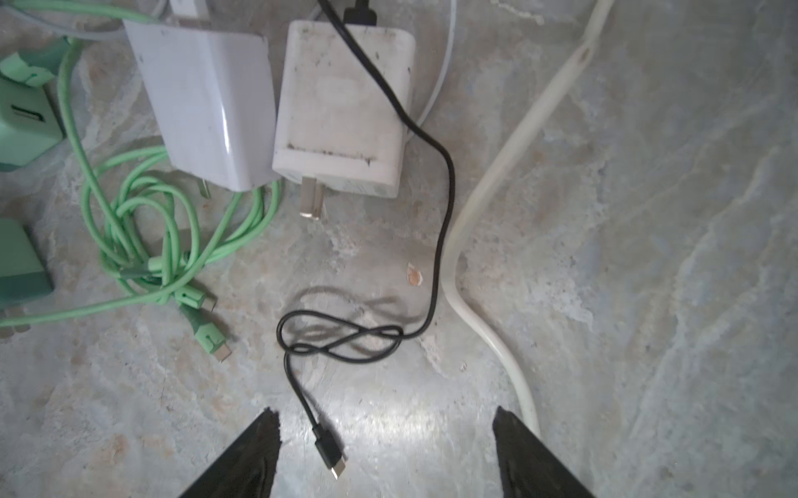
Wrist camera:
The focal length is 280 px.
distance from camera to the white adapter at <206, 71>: 9.7 cm.
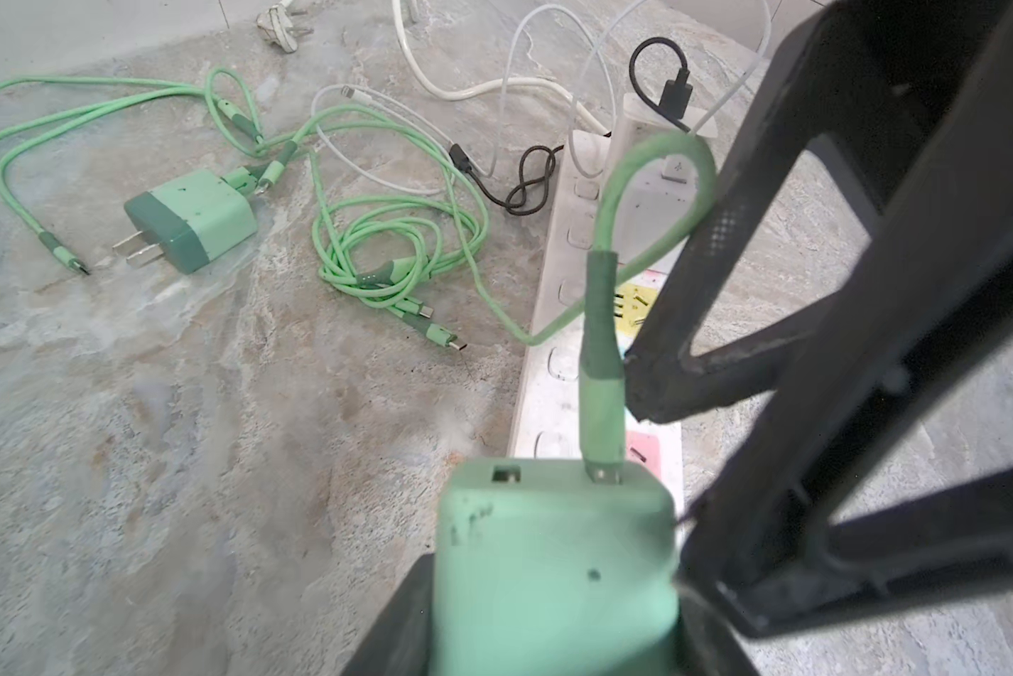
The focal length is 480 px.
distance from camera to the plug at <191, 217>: 25.0 cm.
